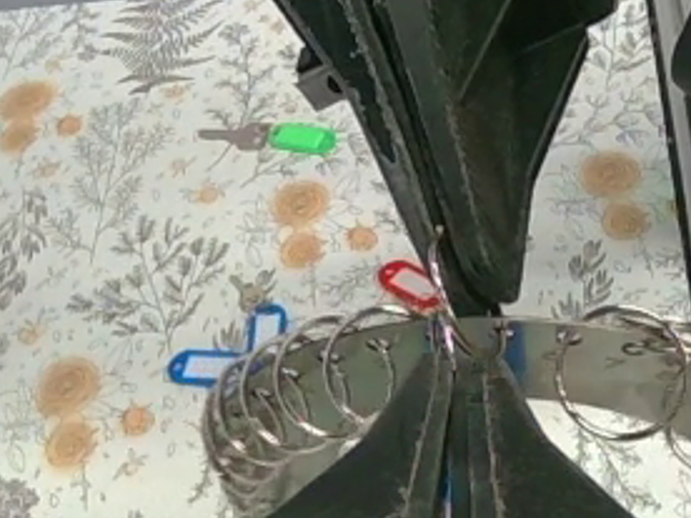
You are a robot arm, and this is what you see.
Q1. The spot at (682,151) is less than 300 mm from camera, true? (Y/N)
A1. N

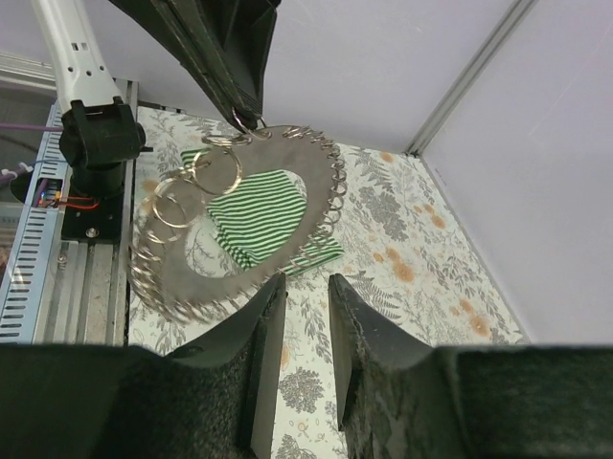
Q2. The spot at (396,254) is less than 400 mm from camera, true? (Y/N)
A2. N

